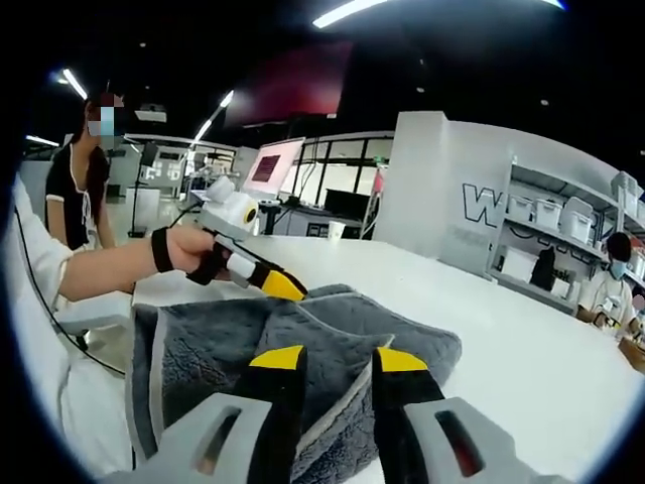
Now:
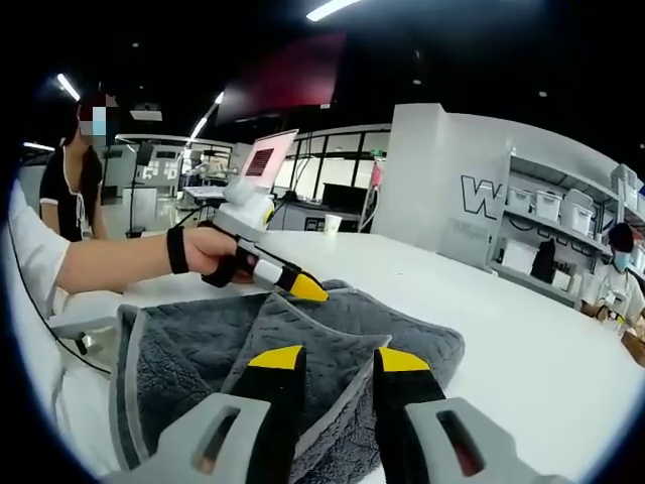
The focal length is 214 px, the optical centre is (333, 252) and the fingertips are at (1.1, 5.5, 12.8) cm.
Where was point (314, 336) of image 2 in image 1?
[324, 336]
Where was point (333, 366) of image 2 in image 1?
[341, 362]
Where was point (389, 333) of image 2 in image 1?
[391, 334]
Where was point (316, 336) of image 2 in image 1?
[326, 336]
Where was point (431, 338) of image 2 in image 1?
[430, 339]
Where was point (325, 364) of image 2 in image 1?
[333, 360]
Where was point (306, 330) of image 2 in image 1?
[316, 330]
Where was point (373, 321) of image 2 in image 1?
[376, 323]
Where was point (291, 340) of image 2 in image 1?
[303, 339]
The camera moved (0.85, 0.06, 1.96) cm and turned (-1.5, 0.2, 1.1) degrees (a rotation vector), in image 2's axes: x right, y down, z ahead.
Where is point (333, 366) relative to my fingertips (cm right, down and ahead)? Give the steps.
In image 1: (341, 362)
Lens distortion: too large to triangulate
Depth ≈ 15.9 cm
Right of the camera ≈ 0.0 cm
Down from the camera ≈ 9.5 cm
From the fingertips = (right, down, depth) - fingertips = (0.0, 9.5, 15.9) - (1.1, 5.5, 12.8) = (-1.1, 4.0, 3.1) cm
Would closing now pinch that exact spot? no
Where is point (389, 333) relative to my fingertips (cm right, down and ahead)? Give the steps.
In image 1: (391, 334)
Lens distortion: small
Without the rotation = (391, 334) rotated by (1.5, -0.2, -1.1) degrees = (391, 326)
Disparity in y = 326 - 333 = -7 px, too small to triangulate
Depth ≈ 22.3 cm
Right of the camera ≈ 6.3 cm
Down from the camera ≈ 9.1 cm
From the fingertips = (right, down, depth) - fingertips = (6.3, 9.1, 22.3) - (1.1, 5.5, 12.8) = (5.2, 3.6, 9.5) cm
Would closing now pinch that exact spot? no
